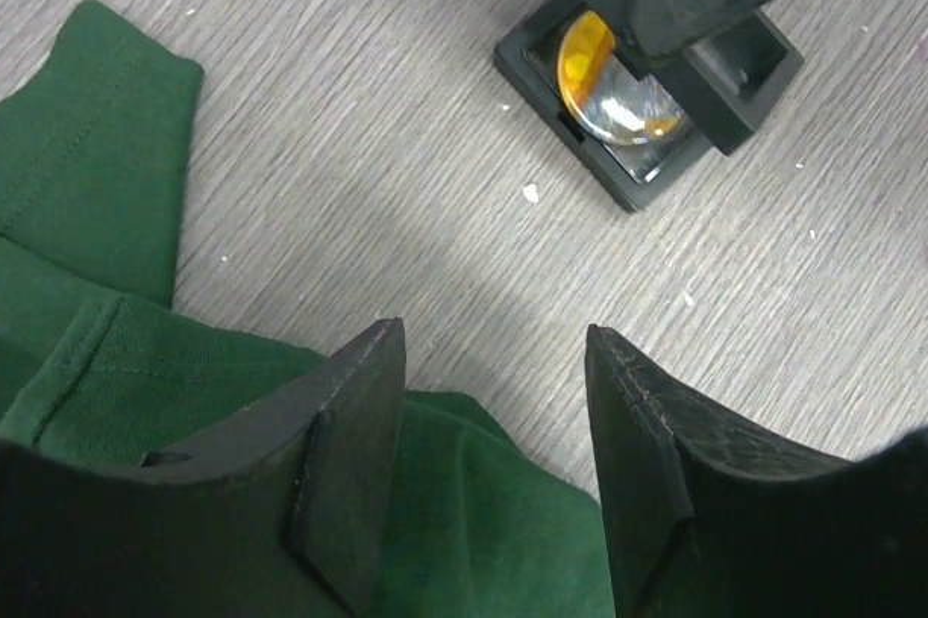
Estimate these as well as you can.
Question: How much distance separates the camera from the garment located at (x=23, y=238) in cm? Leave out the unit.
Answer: 18.4

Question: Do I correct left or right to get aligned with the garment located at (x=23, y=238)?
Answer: left

